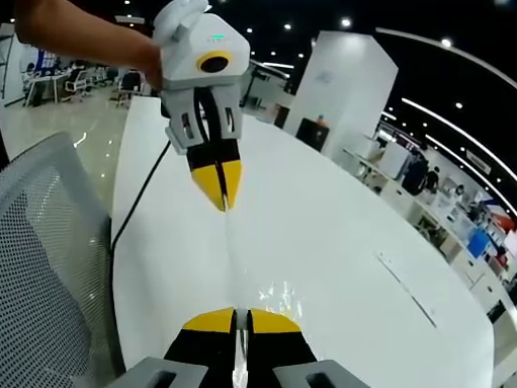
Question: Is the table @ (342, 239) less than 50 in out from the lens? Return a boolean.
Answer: true

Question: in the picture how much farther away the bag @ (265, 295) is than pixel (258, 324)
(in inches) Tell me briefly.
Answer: From the viewpoint, the bag @ (265, 295) is farther than pixel (258, 324) by approximately 7.7 in.

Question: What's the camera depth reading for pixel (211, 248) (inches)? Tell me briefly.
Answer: Pixel (211, 248) lies at roughly 12.5 in from the camera.

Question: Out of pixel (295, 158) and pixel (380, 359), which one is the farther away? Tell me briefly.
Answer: Of the two, pixel (295, 158) and pixel (380, 359), the farther is pixel (295, 158).

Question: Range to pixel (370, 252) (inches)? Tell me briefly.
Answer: The distance from the camera to pixel (370, 252) is 19.5 in.

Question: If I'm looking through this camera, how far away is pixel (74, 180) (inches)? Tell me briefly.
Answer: The range from the camera to pixel (74, 180) is 8.6 in.

